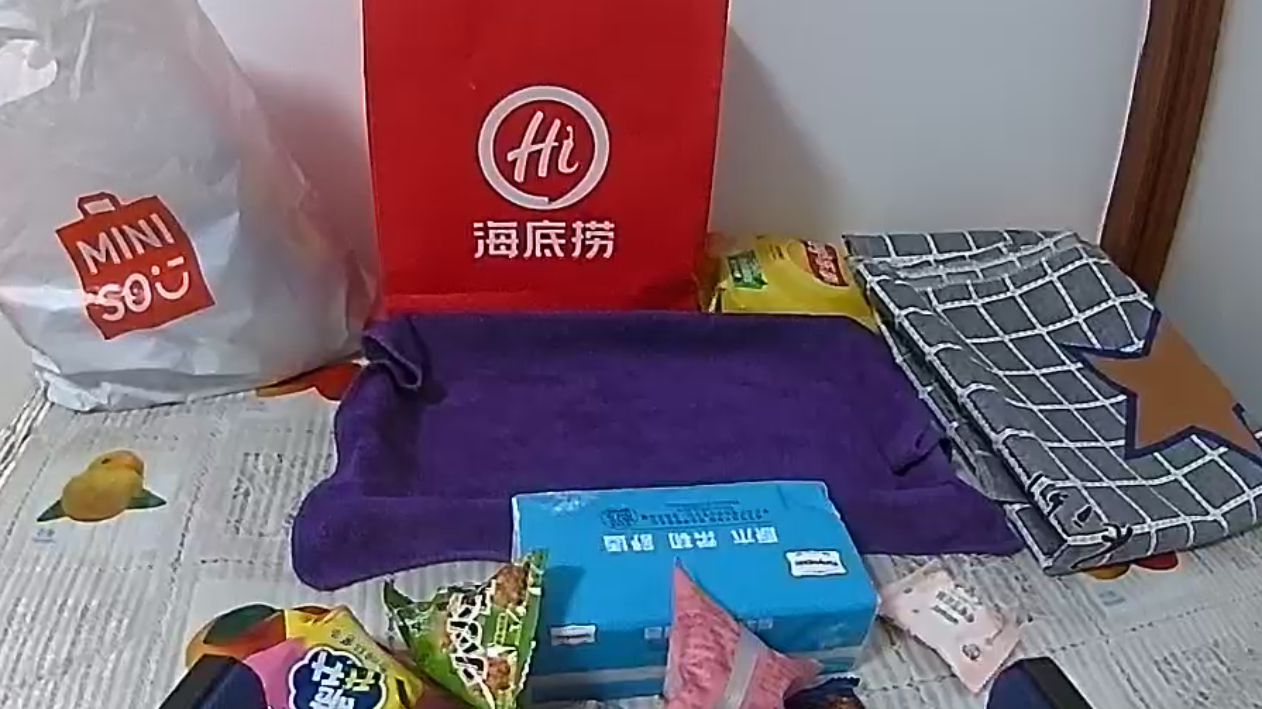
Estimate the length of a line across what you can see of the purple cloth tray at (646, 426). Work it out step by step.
Actual size ≈ 34.8 cm
Edge pixels: (335, 454), (935, 424)
Size in pixels = √((935 - 335)² + (454 - 424)²) = 601 px
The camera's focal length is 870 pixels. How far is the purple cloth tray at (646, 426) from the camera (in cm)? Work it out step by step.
Depth = focal length · actual size / size in pixels = 870 · 34.8 / 601 = 50.4 cm
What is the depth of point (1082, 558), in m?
0.437
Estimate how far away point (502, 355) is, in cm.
59.1
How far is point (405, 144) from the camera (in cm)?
51.9
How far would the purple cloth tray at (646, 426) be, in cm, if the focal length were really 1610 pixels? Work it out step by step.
Depth = focal length · actual size / size in pixels = 1610 · 34.8 / 601 = 93.2 cm
